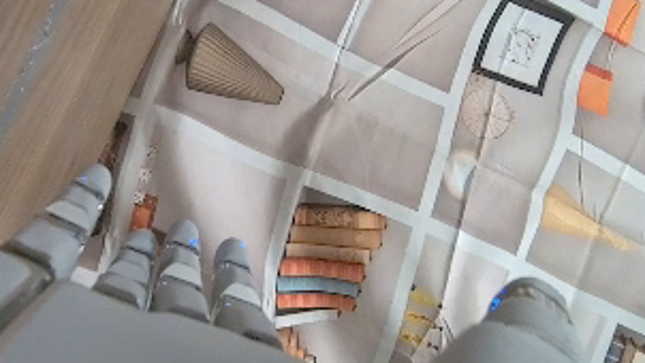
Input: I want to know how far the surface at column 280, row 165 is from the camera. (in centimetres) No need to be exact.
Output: Approx. 57 cm.
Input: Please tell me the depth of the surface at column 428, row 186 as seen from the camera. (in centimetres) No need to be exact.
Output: Approx. 60 cm.
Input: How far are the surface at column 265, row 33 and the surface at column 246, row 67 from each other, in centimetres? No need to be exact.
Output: Approx. 4 cm.
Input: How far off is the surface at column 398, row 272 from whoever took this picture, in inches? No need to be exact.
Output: Approx. 23 in.
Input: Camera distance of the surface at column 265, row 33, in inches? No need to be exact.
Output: Approx. 22 in.
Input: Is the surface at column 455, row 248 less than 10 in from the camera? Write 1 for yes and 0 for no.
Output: 0
